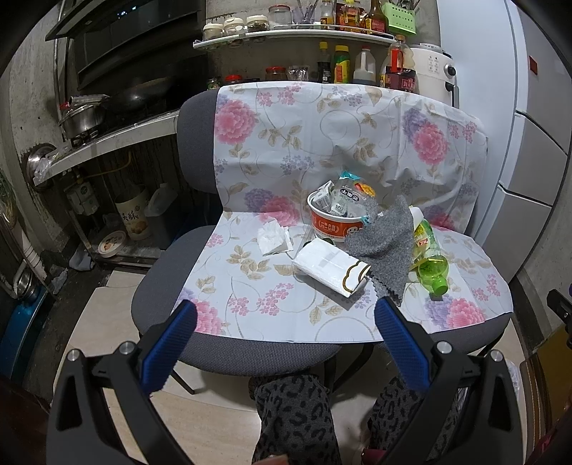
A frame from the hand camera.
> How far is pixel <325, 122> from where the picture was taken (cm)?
The camera is 43.3 cm from pixel <325, 122>.
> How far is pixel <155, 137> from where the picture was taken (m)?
Around 0.528 m.
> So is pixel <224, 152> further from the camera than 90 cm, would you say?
No.
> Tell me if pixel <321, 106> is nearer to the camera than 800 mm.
Yes.
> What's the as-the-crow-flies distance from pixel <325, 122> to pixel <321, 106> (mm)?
39 mm or so.
